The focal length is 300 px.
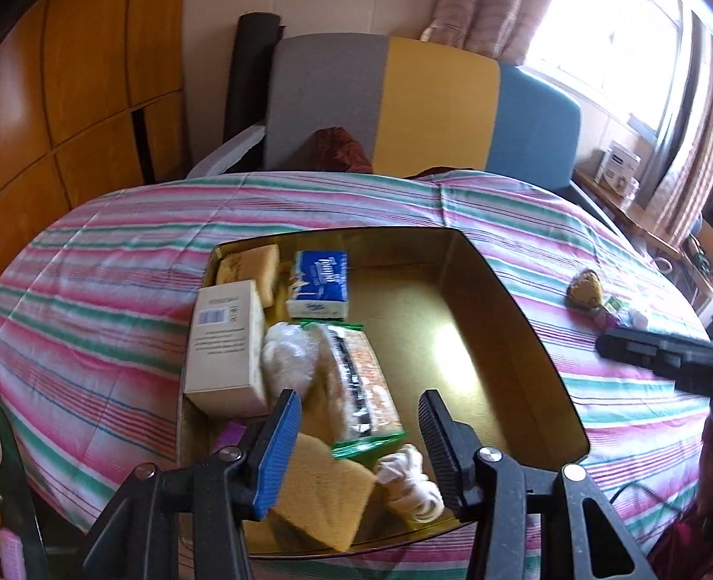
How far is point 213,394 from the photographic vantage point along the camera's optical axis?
172 mm

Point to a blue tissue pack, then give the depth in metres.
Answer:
(320,283), 0.271 metres

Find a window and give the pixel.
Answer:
[609,40]

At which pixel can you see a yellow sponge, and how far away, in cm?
(322, 498), 14.1 cm

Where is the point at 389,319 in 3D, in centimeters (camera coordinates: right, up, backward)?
(3.2, -2.9, -29.4)

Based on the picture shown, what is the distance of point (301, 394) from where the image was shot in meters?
0.203

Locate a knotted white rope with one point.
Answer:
(412, 486)

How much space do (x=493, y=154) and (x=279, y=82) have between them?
2.488ft

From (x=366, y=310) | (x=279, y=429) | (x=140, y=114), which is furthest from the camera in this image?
(x=140, y=114)

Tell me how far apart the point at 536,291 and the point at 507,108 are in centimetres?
79.9

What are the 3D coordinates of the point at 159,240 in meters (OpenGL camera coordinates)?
(-0.290, 0.080, -0.373)

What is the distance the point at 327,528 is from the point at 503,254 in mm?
414

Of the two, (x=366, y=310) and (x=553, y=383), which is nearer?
(x=553, y=383)

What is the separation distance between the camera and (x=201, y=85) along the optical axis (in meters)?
0.971

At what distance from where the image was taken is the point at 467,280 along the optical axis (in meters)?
0.322

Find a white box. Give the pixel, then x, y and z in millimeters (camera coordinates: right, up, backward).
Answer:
(225, 337), at (-94, -33, -198)

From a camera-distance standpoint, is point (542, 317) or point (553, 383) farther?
point (542, 317)

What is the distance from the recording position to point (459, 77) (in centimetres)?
75.6

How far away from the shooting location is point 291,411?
10.4 cm

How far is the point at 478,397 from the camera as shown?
0.237 metres

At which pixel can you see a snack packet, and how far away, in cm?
(361,381), 20.2 cm

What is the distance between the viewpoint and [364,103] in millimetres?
836

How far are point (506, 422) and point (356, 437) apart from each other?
0.460 feet
